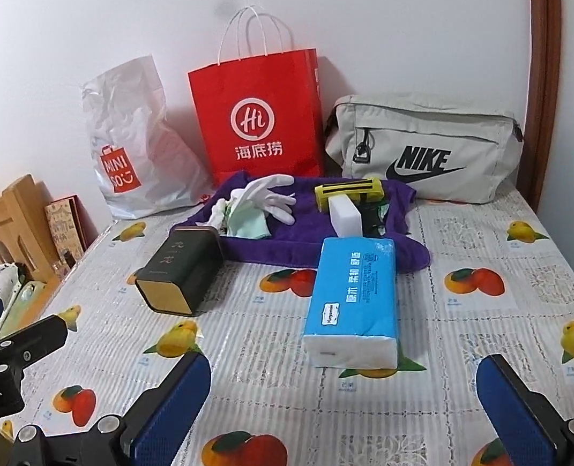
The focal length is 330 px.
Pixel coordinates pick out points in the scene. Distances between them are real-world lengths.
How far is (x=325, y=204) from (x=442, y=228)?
198 millimetres

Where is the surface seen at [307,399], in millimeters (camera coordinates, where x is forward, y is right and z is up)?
(294, 16, -162)

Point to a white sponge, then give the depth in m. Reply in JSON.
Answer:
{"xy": [345, 215], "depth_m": 0.458}

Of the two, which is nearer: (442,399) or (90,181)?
(442,399)

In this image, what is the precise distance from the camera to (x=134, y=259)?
0.565m

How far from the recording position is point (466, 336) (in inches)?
12.43

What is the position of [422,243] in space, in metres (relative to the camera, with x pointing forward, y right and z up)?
(0.464, 0.201, -0.014)

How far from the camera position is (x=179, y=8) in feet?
1.958

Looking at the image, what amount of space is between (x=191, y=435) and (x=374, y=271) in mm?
262

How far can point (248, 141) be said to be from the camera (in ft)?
2.074

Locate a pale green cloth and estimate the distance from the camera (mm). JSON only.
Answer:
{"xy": [245, 225], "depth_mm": 535}

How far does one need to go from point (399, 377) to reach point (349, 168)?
40.8 cm

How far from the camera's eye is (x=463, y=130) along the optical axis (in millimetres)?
510

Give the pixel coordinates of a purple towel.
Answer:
(300, 241)

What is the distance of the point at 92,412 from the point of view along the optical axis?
30.8 centimetres

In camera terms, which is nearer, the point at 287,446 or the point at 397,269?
the point at 287,446

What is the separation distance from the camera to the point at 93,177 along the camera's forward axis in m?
0.870

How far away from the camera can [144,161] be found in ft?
1.929

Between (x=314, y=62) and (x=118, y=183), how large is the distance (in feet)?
1.511

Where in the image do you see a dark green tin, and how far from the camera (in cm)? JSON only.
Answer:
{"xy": [178, 270], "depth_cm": 40.7}

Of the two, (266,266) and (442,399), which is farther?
(266,266)

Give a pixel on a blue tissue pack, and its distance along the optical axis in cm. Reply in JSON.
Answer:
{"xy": [355, 294], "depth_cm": 32.3}
